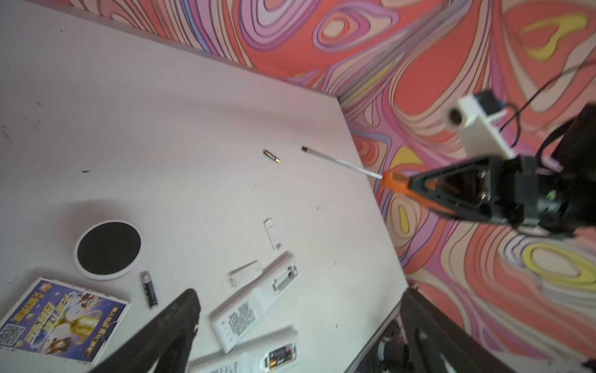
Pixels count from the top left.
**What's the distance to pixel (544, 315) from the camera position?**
roughly 0.533 metres

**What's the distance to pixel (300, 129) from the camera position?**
roughly 0.617 metres

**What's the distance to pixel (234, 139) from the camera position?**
roughly 0.456 metres

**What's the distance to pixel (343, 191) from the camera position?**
roughly 0.653 metres

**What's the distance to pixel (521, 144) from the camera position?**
roughly 0.534 metres

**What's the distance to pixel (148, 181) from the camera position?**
roughly 0.325 metres

